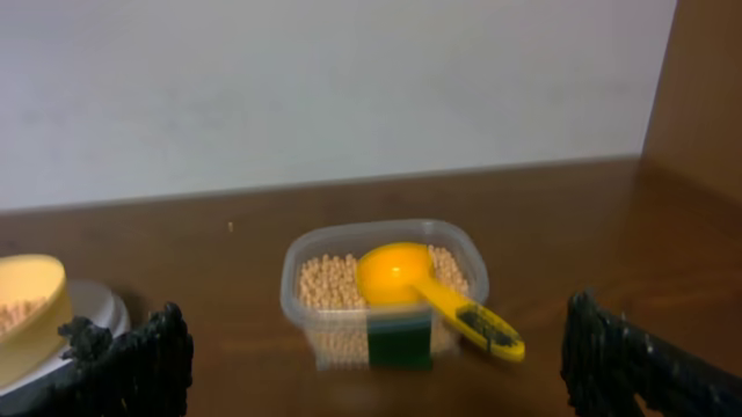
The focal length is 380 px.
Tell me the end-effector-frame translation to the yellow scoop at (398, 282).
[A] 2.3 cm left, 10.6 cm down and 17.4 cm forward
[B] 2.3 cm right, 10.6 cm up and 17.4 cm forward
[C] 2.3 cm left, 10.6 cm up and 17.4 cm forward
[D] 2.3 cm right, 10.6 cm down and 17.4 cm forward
D
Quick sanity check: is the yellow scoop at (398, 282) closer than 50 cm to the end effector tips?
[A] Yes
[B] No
A
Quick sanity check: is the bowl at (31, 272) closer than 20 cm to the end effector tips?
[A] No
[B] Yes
A
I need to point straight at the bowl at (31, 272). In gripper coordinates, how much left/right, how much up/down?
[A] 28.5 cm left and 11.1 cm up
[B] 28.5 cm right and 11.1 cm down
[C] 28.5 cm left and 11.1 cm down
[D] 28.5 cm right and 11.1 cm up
C
